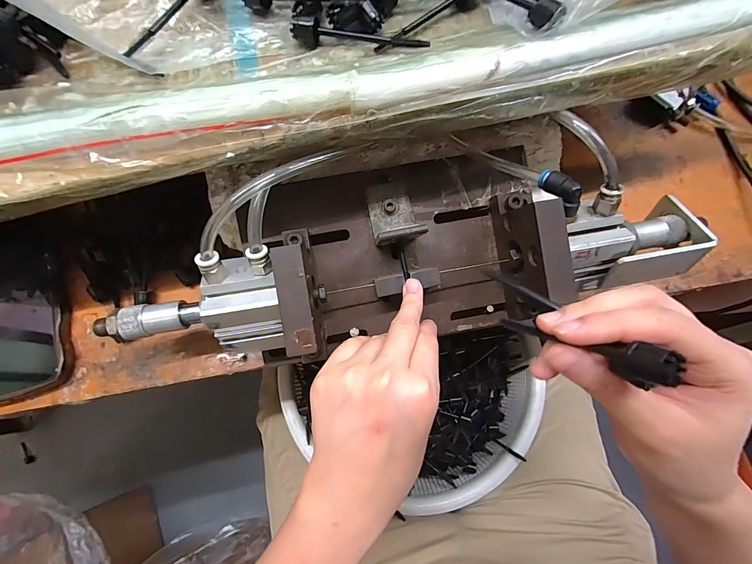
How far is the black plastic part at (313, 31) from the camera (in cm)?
22.7
